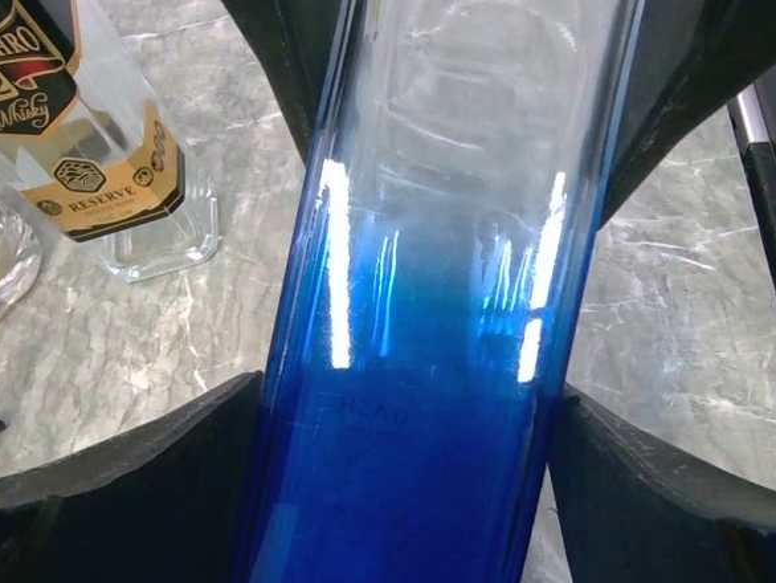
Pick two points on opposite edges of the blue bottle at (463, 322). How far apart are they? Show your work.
Physical size ≈ 5.7 cm
Endpoints: (283, 285), (570, 345)
Apparent size = sqrt((570 - 283)^2 + (345 - 285)^2) = 293 px
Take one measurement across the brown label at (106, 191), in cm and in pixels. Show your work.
Physical size ≈ 6.6 cm
Endpoints: (56, 223), (178, 146)
Apparent size = sqrt((178 - 56)^2 + (223 - 146)^2) = 144 px
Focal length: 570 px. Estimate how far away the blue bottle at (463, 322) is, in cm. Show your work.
Distance = focal length * physical size / apparent size = 570 * 5.7 / 293 = 11.1 cm
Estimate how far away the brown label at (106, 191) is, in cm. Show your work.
Distance = focal length * physical size / apparent size = 570 * 6.6 / 144 = 26.1 cm
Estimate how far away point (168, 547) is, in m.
0.08
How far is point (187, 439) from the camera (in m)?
0.09
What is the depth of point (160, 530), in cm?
7.8
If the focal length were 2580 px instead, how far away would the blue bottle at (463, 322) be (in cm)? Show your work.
Distance = focal length * physical size / apparent size = 2580 * 5.7 / 293 = 50.2 cm
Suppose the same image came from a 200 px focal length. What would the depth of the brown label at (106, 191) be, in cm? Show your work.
Distance = focal length * physical size / apparent size = 200 * 6.6 / 144 = 9.2 cm
